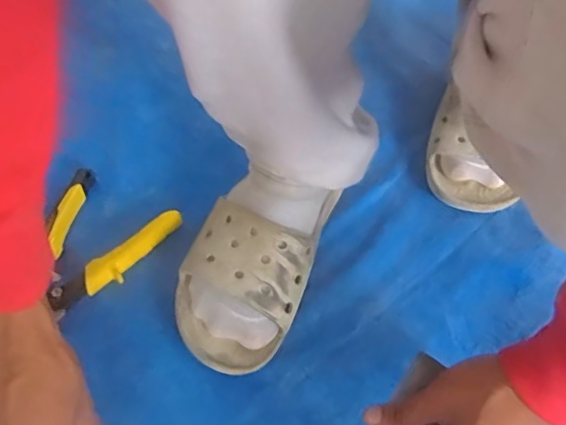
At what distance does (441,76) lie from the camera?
67.6cm

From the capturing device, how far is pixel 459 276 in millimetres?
536

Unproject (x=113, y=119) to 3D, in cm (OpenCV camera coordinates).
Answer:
(-18.4, -10.0, 61.5)

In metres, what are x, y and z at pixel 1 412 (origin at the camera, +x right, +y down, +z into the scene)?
(-0.179, 0.127, 0.350)

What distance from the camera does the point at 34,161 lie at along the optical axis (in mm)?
330

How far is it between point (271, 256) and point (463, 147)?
0.237 m

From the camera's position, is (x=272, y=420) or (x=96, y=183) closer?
(x=272, y=420)

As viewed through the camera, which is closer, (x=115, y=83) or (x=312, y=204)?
(x=312, y=204)

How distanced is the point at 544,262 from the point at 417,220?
12.2 centimetres

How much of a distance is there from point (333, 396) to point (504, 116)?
12.85 inches

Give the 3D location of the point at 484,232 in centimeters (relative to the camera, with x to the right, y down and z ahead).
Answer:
(19.9, 2.1, 56.7)

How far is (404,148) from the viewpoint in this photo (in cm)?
63.0

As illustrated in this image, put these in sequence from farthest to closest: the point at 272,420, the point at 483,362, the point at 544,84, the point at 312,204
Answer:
the point at 312,204, the point at 272,420, the point at 483,362, the point at 544,84

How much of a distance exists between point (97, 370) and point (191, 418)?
0.090 metres

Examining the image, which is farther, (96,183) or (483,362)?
(96,183)

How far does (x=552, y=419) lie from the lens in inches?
12.59

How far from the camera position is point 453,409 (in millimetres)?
348

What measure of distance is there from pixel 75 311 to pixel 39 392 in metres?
0.139

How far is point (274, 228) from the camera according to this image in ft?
1.584

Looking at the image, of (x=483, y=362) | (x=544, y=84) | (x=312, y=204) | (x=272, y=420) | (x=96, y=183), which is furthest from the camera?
(x=96, y=183)

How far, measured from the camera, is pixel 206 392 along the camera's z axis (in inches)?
18.29

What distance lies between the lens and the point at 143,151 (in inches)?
23.97

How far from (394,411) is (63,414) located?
223 mm
